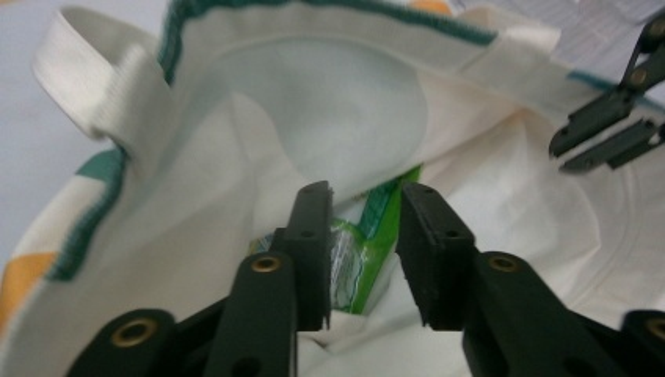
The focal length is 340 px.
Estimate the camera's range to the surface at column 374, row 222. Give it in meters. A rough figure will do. Roughly 0.22 meters from the viewpoint.
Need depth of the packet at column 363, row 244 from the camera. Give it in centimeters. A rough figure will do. The packet at column 363, row 244 sits about 22 centimeters away.
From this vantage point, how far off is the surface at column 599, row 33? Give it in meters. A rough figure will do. Roughly 0.36 meters.
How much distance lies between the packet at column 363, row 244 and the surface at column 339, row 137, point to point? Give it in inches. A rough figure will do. About 3 inches apart.
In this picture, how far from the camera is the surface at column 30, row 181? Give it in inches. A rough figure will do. About 8 inches.
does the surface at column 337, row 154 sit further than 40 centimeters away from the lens no
